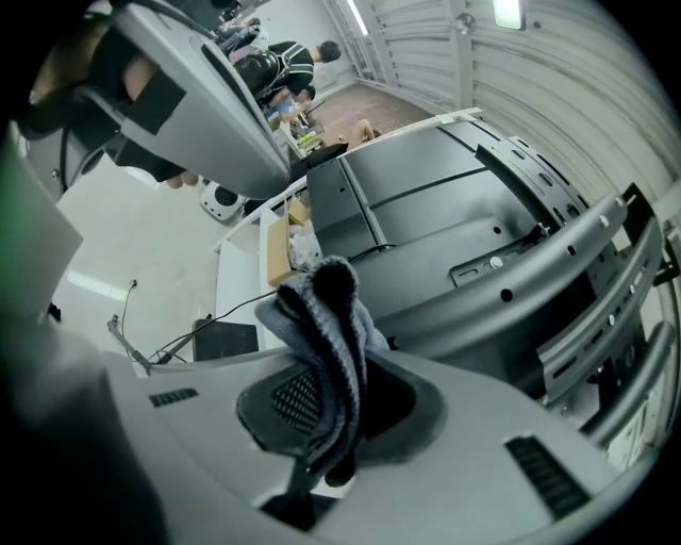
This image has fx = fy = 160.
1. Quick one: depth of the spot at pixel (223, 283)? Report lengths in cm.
roughly 89.1 centimeters
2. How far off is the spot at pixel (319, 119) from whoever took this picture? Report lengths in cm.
roughly 273.9 centimeters
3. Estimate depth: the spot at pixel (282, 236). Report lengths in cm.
roughly 72.1 centimeters
